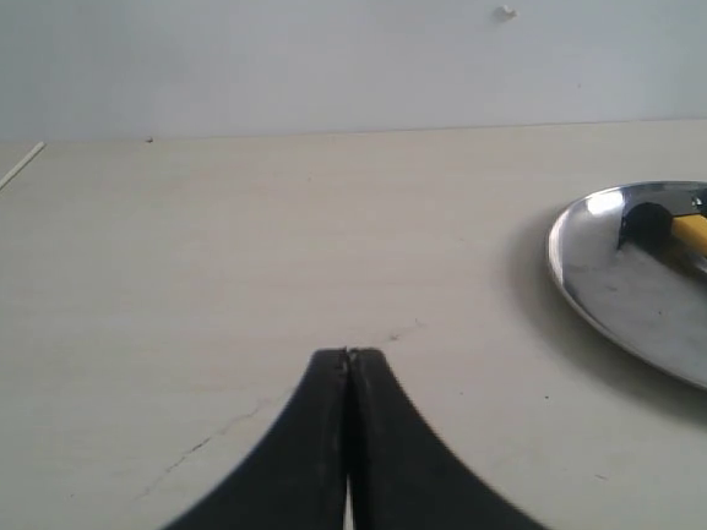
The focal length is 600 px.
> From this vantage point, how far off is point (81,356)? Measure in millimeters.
401
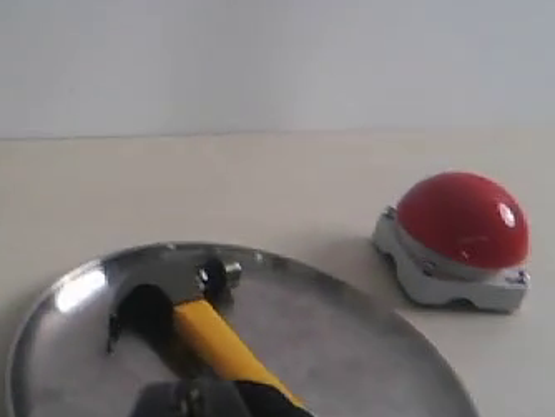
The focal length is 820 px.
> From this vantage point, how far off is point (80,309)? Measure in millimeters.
472
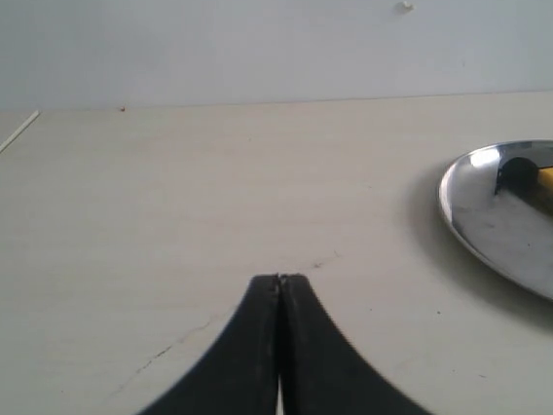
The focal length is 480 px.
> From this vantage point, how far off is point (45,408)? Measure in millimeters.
311
